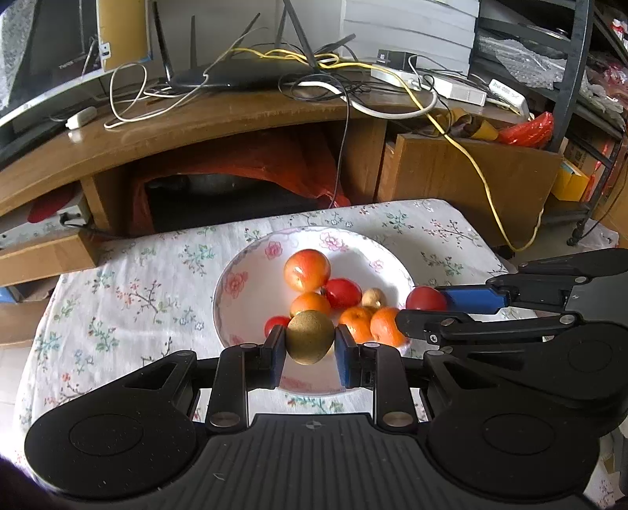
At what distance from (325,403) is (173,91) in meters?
0.483

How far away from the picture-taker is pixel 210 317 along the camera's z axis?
26.8cm

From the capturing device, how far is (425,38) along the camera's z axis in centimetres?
53.1

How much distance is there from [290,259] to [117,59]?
17.55 inches

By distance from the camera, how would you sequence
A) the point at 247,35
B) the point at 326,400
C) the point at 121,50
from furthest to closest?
the point at 247,35, the point at 121,50, the point at 326,400

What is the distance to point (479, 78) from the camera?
0.598 metres

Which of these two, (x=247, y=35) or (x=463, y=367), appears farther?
(x=247, y=35)

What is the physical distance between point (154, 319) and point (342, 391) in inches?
7.66

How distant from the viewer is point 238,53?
434mm

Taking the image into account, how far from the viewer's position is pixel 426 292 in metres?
0.171

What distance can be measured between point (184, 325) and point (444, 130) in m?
0.406

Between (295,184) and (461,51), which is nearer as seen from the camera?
(295,184)

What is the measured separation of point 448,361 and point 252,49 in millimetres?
574

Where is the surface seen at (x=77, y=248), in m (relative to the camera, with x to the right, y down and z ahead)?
(-0.286, -0.020, 0.271)

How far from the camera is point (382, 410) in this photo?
0.212 ft

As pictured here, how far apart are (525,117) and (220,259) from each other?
0.699 m

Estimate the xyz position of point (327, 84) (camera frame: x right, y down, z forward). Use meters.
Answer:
(0.020, -0.241, 0.339)

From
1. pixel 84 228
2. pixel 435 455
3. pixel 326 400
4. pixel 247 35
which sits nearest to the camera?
pixel 435 455

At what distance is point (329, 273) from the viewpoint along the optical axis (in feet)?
0.883

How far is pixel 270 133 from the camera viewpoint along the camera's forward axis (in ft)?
1.404

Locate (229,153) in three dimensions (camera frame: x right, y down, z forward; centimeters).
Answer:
(-12.1, -16.1, 39.0)

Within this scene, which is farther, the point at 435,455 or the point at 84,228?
the point at 84,228

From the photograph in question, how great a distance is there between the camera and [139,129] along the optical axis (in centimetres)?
27.6
